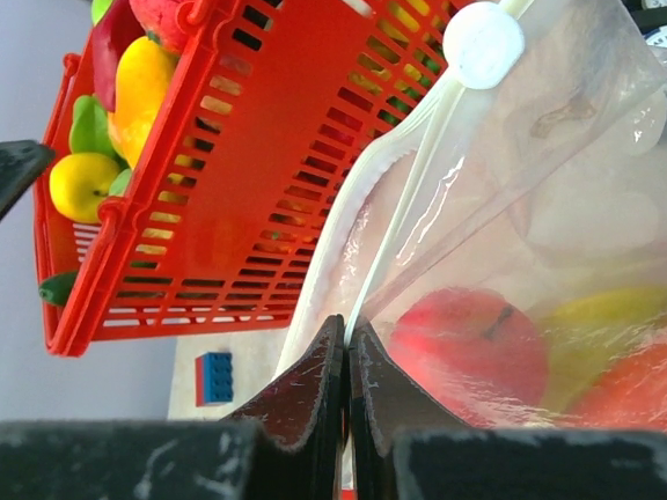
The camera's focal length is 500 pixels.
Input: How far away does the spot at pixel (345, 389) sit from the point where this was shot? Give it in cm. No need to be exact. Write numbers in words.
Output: ten centimetres
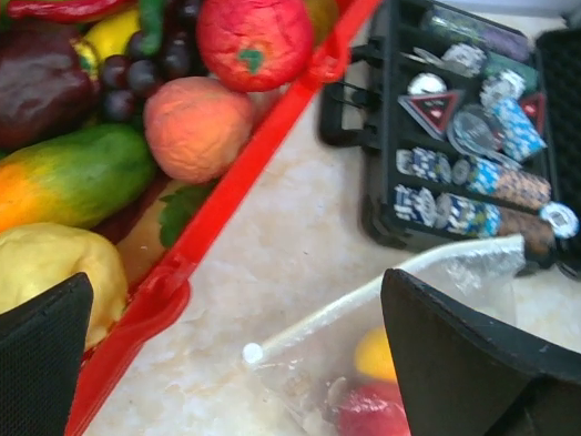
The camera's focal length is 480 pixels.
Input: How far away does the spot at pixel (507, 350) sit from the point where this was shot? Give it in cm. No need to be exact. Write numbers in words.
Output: nine centimetres
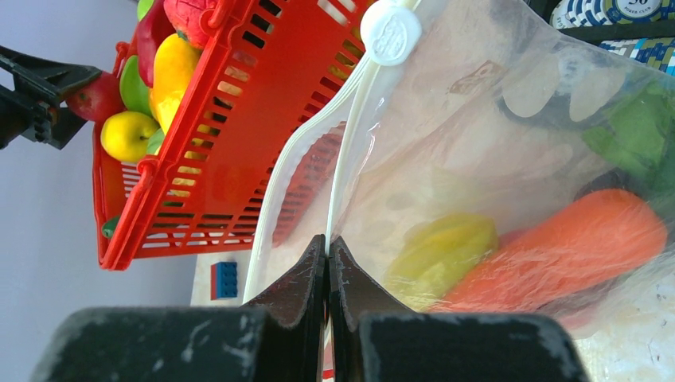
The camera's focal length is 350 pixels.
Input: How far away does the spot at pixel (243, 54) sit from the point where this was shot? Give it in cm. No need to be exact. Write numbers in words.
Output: thirty-one centimetres
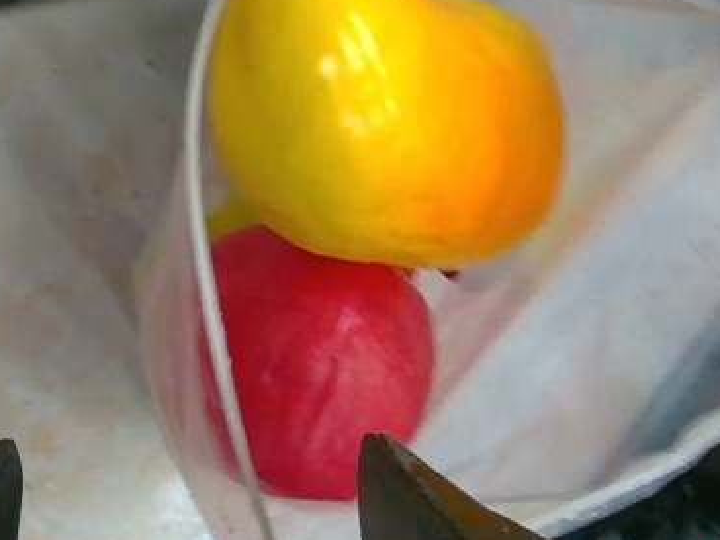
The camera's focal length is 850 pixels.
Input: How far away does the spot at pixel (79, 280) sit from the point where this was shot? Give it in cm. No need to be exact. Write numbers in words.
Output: thirty-three centimetres
